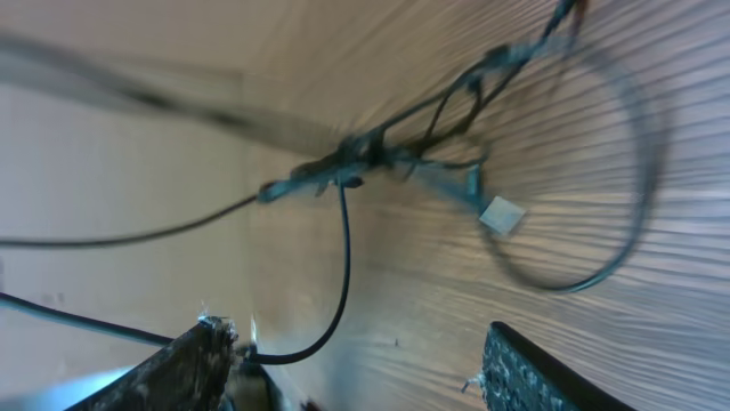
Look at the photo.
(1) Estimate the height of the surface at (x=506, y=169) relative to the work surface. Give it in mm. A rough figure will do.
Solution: Approx. 0 millimeters.
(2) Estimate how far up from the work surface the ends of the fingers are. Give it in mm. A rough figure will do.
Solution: Approx. 198 millimeters.
